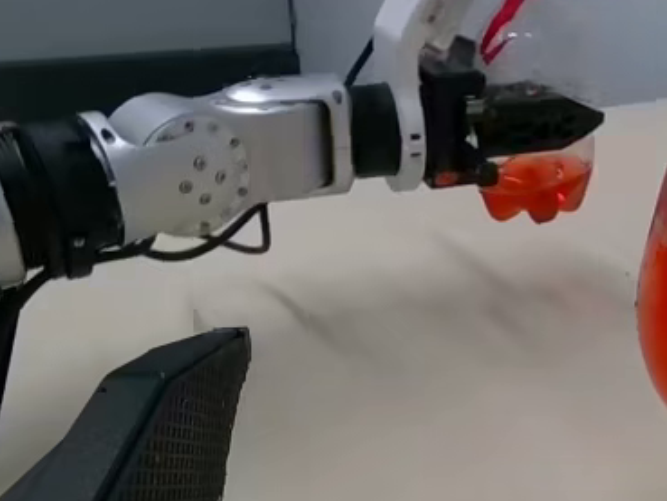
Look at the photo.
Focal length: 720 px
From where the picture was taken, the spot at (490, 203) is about 422 millimetres away.
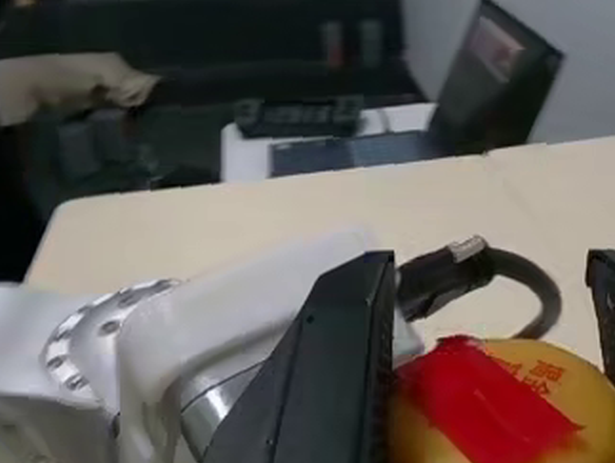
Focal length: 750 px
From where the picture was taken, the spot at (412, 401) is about 85 millimetres away.
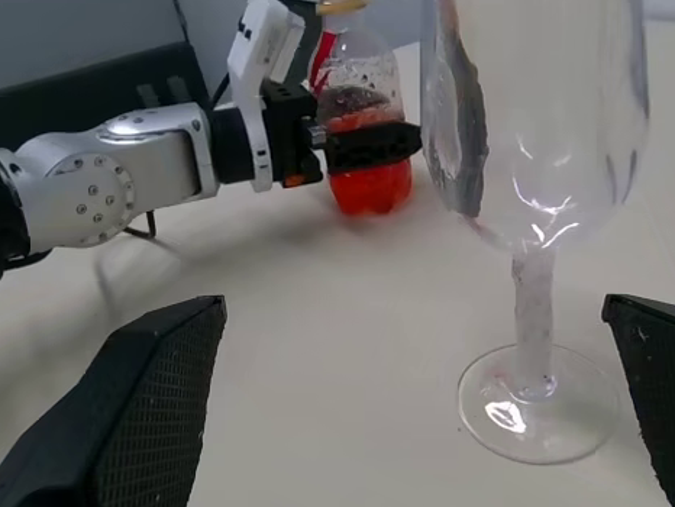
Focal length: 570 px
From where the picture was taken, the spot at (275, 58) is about 365 millimetres away.
